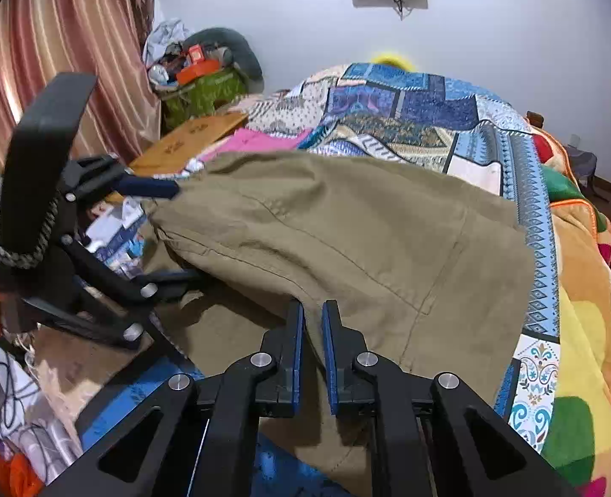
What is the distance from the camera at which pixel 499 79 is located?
2.963 feet

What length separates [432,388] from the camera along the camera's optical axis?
0.212ft

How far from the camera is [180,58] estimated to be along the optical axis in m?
1.29

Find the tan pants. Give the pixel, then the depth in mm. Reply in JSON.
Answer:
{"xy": [359, 243], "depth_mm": 177}

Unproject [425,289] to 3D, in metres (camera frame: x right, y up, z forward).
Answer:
(0.078, -0.027, 0.157)

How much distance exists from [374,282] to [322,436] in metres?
0.09

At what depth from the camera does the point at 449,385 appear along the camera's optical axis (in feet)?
0.20

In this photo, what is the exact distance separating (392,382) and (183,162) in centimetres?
72.7

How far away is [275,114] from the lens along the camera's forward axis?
0.64 meters

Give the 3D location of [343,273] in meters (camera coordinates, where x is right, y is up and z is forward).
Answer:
(0.023, -0.015, 0.154)

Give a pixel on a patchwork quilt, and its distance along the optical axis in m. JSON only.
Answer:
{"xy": [406, 107], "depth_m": 0.543}

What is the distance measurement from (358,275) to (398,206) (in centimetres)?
7.1

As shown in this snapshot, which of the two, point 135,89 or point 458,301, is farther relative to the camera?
point 135,89

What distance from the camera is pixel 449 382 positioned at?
63 millimetres

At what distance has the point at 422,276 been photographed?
162 mm

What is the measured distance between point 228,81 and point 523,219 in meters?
1.73

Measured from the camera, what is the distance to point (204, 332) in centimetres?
14.5

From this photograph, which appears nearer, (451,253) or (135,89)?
(451,253)

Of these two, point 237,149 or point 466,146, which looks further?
point 237,149
